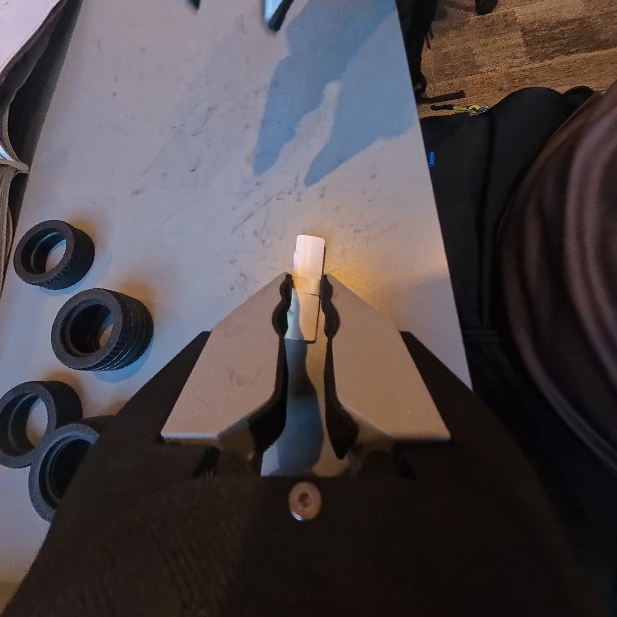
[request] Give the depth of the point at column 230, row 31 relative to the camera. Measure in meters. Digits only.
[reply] 0.206
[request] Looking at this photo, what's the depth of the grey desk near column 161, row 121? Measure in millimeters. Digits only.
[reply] 198
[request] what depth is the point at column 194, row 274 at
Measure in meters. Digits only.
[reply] 0.168
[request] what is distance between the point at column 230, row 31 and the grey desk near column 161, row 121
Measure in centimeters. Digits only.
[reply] 8.7
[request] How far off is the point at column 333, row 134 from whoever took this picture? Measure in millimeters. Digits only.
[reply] 174
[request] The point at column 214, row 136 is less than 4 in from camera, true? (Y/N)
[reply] N
